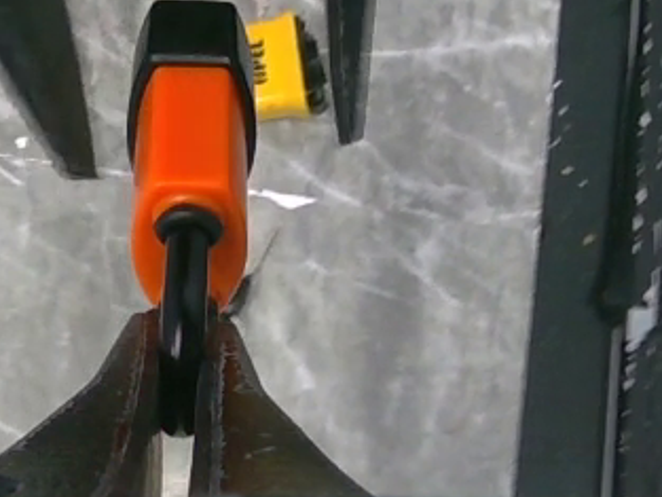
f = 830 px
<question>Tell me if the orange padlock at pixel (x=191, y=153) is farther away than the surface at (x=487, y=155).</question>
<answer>no</answer>
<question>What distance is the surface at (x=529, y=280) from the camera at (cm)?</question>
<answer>38.6 centimetres</answer>
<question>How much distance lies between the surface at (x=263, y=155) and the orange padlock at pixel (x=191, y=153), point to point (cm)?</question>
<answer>27.6 centimetres</answer>
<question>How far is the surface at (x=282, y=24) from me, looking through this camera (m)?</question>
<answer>0.387 metres</answer>
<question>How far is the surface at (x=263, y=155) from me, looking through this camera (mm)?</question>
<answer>402 millimetres</answer>
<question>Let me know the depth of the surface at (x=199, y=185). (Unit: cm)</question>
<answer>12.5 centimetres</answer>
